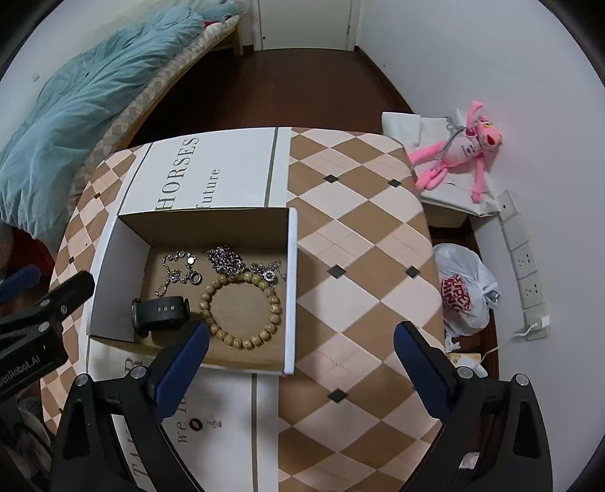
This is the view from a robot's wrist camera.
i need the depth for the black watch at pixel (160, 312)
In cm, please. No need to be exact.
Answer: 16 cm
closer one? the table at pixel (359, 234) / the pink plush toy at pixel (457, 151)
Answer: the table
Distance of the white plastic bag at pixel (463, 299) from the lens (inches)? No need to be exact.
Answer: 19 in
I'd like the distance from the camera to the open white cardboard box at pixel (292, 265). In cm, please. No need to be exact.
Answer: 16 cm
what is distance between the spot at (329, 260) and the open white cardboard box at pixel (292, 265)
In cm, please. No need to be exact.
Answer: 9 cm
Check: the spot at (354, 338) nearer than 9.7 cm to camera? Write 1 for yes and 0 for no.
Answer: 0
